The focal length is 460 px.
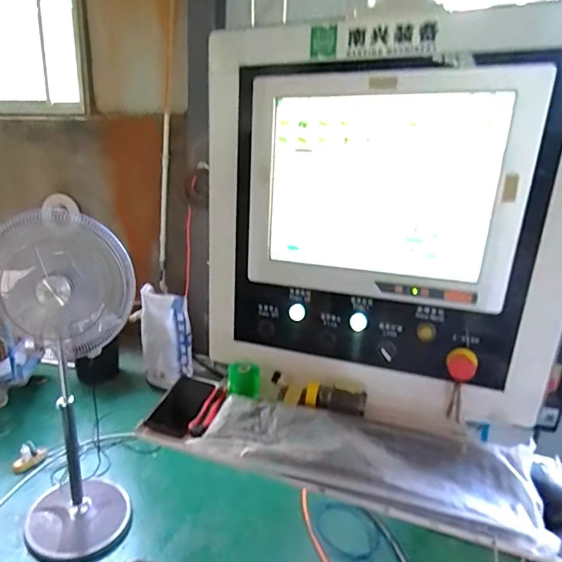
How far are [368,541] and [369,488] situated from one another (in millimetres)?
1443

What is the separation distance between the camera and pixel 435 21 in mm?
714

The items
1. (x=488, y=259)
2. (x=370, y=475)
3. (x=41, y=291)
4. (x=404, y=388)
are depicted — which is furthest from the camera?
(x=41, y=291)

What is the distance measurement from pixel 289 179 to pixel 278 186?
0.024m

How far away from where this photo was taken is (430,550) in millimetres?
1841

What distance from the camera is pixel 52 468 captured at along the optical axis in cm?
196.8

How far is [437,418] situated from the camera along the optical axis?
825mm

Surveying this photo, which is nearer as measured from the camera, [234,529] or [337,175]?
[337,175]

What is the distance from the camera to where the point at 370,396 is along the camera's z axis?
2.807ft

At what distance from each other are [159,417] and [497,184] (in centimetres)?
64.4

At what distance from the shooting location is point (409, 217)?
79.8cm

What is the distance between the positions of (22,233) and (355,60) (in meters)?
1.071

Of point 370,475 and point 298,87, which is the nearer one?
point 370,475

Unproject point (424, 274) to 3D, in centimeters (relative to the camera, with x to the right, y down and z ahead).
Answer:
(22.6, -0.8, 80.0)

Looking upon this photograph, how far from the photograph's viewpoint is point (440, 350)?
32.59 inches

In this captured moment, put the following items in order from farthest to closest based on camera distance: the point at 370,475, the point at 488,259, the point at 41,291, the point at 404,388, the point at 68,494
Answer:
the point at 68,494 > the point at 41,291 > the point at 404,388 > the point at 488,259 > the point at 370,475

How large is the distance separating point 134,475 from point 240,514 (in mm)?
525

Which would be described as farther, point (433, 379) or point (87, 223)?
point (87, 223)

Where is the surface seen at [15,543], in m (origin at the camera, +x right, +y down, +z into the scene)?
(-1.027, 1.017, 1.631)

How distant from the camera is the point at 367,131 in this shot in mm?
786

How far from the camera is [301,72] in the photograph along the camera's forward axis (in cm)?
78.9

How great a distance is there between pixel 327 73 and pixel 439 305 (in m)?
0.418

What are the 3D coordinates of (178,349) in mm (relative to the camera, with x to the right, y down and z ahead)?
(-635, 417, 2750)
